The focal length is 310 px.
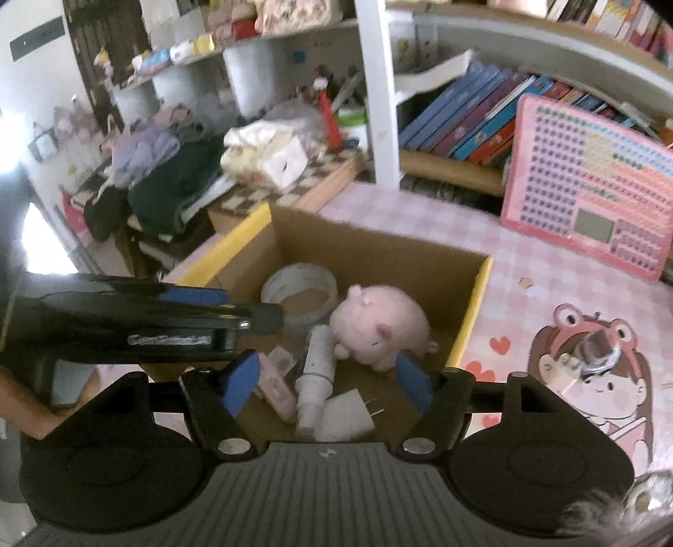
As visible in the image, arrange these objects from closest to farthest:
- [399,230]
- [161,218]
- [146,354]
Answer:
[146,354] → [399,230] → [161,218]

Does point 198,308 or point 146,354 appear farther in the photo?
point 198,308

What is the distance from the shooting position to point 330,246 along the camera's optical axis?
12.61 inches

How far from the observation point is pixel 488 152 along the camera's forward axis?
465 mm

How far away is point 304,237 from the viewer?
334mm

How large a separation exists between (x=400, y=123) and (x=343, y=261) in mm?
366

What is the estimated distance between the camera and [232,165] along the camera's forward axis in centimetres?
47.8

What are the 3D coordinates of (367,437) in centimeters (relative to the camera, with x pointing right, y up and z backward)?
(3.7, -13.6, -24.6)

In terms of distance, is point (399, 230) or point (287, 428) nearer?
point (287, 428)

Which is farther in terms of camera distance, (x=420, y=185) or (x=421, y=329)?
(x=420, y=185)

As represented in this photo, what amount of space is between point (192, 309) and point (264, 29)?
536 mm

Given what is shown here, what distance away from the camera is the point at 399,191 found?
1.743 feet

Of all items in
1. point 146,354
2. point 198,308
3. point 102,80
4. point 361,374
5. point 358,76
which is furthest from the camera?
point 102,80

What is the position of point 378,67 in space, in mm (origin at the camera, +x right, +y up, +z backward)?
(82, 323, -395)

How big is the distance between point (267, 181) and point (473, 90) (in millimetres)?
377

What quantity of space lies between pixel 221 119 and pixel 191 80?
21.72 inches

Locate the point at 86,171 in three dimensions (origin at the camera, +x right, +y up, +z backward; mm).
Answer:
(-1810, 825, -1782)

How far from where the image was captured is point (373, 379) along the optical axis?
11.45 inches

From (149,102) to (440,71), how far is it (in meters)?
1.234

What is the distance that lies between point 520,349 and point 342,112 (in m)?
0.537

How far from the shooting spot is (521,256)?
0.381 meters

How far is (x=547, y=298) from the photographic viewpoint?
1.066 feet

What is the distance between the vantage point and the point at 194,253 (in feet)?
1.605
